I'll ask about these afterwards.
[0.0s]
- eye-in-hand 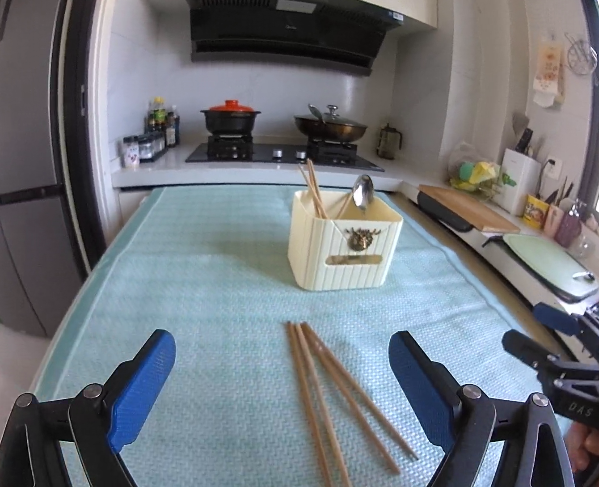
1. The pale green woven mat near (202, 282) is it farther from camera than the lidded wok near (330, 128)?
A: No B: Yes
A
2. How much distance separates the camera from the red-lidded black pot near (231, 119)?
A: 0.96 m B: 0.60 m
A
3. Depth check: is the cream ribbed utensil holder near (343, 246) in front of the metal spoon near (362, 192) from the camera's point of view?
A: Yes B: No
A
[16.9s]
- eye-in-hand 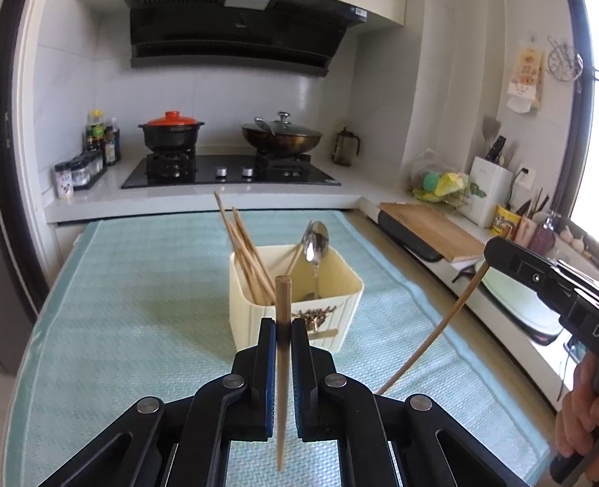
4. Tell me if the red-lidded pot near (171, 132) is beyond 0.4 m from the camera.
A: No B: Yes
B
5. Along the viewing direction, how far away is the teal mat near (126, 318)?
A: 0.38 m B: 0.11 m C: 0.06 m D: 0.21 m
A
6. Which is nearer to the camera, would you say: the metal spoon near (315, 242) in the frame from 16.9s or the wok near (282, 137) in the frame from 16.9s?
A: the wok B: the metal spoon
B
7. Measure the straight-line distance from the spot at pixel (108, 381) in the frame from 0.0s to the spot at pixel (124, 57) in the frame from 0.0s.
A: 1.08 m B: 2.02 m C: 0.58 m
A
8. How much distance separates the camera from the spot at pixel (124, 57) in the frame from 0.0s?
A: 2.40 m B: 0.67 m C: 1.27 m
B
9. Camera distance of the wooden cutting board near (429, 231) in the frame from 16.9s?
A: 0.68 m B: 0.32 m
A
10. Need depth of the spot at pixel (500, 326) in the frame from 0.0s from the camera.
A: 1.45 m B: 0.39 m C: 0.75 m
B
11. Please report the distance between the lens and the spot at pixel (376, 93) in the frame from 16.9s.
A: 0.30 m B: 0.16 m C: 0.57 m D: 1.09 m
D
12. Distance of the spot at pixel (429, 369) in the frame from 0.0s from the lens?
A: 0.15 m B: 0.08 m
B
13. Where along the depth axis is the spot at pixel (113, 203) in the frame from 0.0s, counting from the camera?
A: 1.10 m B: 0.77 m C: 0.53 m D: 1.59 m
B
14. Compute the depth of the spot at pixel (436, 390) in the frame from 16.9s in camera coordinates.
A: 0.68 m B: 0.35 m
B
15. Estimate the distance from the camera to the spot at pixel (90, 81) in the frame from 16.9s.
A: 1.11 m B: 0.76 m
B
